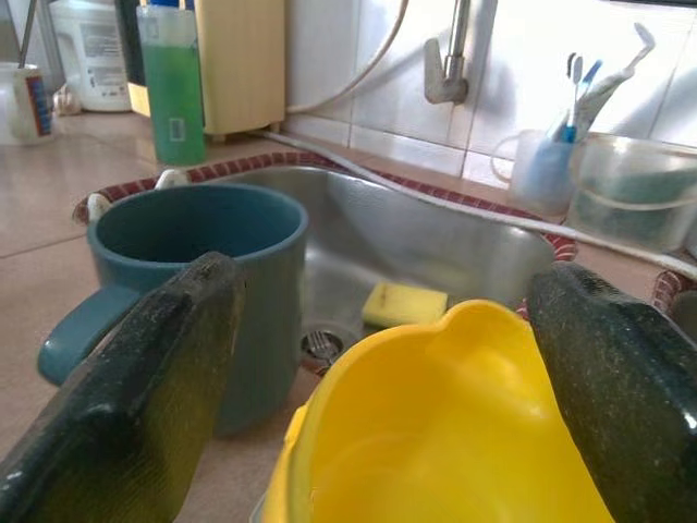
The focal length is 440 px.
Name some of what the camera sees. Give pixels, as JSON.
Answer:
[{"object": "yellow cup", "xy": [436, 437]}]

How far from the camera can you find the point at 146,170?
1.715 feet

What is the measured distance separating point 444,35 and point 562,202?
25.7cm

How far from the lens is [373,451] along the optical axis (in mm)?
135

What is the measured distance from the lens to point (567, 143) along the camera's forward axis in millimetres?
445

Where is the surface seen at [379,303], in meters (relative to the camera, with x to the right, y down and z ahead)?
(0.039, 0.060, 0.546)

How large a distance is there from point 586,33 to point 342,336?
0.427 meters

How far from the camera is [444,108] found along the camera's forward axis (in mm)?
577

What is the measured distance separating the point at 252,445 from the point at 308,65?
623 mm

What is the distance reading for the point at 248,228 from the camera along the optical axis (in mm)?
213

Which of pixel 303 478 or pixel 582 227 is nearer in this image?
pixel 303 478

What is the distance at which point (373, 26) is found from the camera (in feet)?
1.967

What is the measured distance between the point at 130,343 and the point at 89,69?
0.856 metres

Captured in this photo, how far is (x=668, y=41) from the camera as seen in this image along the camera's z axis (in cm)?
42.2

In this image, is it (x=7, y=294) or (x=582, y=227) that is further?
(x=582, y=227)

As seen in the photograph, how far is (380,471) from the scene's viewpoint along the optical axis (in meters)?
0.135

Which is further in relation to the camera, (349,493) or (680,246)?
(680,246)

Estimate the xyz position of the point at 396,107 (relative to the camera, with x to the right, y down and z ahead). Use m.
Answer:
(0.069, -0.210, 0.618)
